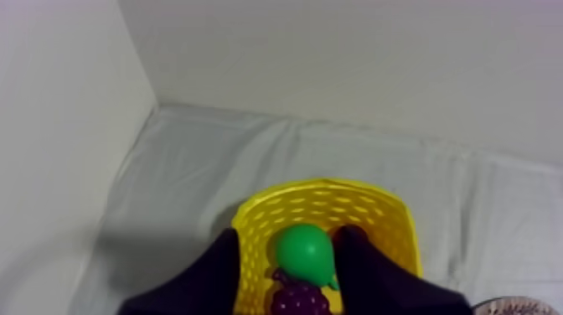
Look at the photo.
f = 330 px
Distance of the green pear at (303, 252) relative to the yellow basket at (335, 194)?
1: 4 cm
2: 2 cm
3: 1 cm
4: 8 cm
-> 4
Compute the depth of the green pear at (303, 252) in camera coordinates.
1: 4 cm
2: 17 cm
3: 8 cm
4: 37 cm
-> 4
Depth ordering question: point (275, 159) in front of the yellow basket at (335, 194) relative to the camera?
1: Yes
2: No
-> 2
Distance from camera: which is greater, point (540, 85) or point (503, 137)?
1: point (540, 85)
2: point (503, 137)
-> 2
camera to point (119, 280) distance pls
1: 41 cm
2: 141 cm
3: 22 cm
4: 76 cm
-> 1
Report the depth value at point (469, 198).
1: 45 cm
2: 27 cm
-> 1
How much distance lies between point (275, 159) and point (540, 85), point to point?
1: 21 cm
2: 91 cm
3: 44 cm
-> 3
